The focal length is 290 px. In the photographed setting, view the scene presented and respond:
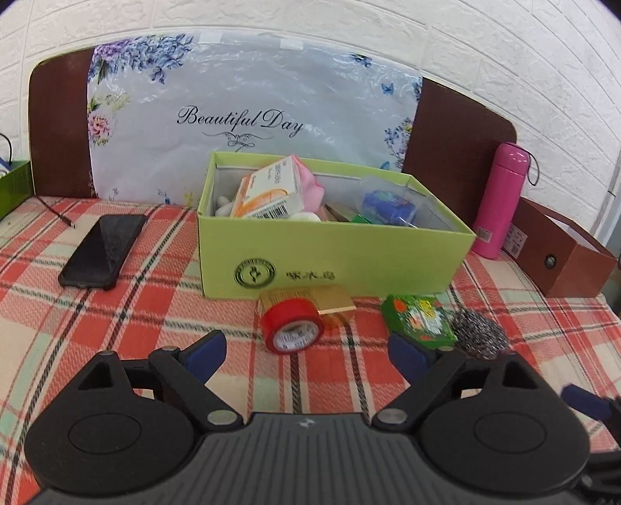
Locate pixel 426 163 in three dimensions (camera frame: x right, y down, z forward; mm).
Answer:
(184, -151, 395)

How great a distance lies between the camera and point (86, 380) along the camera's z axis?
0.066m

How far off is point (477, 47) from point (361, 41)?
20.0 cm

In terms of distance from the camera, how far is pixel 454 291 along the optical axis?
33.6 cm

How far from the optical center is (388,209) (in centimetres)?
32.1

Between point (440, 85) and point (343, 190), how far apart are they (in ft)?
0.727

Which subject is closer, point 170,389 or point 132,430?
point 132,430

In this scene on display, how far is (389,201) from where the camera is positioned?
1.080 ft

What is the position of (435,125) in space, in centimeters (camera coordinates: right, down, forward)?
(19.0, -20.3, 36.1)

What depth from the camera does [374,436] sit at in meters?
0.053

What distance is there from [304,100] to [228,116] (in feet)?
0.340

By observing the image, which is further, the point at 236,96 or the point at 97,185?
the point at 97,185

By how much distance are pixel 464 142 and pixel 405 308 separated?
0.298 meters

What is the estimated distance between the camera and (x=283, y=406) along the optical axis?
0.604 ft

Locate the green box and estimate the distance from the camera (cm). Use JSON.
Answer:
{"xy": [333, 260], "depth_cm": 25.3}

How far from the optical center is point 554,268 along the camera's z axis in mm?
341

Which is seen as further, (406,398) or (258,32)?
(258,32)

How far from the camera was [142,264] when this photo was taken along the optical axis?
0.888 ft
